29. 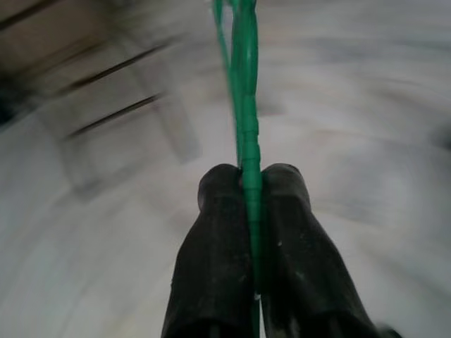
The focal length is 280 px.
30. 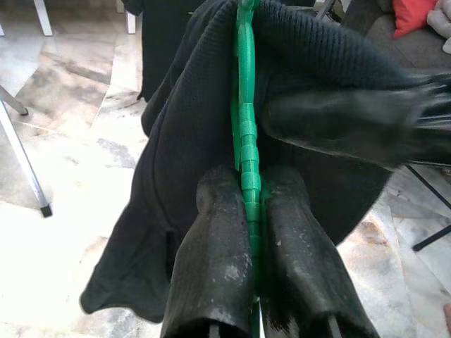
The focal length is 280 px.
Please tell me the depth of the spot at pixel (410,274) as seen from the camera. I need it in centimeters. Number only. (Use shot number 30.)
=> 94
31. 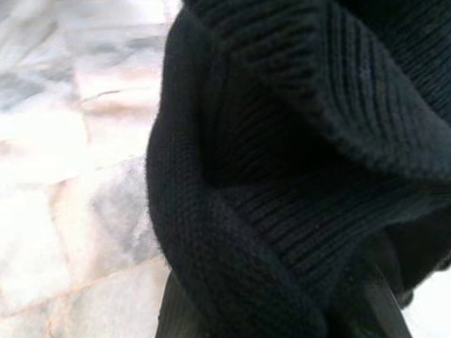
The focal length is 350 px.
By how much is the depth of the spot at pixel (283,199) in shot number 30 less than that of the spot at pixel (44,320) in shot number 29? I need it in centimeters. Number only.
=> 80
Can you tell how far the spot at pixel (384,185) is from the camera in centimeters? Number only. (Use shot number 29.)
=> 75
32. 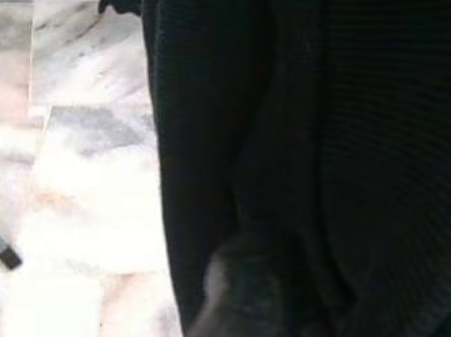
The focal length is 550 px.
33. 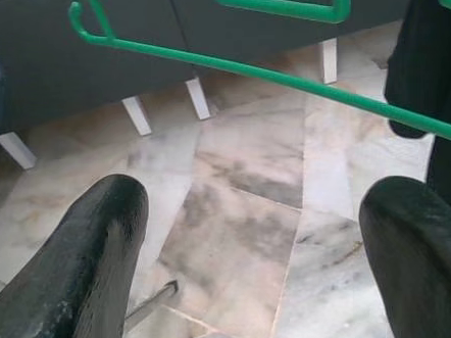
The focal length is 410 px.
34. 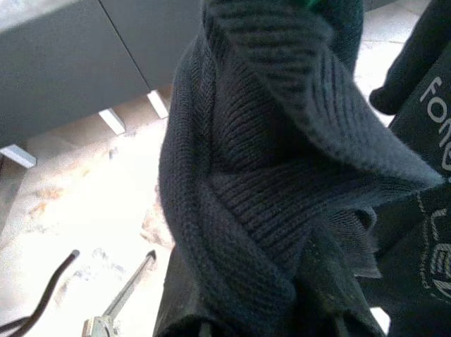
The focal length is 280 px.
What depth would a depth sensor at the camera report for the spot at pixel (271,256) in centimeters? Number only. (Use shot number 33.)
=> 86
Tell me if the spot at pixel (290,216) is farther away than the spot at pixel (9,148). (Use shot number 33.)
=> No
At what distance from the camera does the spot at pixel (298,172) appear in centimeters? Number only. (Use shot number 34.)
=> 6
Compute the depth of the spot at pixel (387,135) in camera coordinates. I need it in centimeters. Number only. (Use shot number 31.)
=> 6
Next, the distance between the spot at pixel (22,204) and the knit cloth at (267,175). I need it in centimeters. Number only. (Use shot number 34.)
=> 119
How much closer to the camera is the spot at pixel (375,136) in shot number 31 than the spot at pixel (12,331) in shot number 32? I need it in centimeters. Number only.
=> 74
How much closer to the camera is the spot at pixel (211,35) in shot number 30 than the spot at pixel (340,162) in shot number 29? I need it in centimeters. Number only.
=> 67
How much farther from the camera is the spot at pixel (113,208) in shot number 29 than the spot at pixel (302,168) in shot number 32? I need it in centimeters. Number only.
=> 87
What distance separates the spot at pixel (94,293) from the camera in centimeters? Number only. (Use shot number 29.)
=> 85
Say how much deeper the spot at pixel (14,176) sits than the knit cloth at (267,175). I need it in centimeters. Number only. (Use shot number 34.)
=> 101
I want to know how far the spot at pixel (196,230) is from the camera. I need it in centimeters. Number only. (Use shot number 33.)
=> 95
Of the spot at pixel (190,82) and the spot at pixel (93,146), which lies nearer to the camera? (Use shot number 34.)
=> spot at pixel (190,82)
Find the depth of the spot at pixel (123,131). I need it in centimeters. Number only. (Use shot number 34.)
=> 106
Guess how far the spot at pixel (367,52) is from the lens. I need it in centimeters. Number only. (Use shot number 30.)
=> 9
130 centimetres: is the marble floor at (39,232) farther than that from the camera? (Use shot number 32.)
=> No
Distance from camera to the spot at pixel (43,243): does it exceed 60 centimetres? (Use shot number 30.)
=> Yes
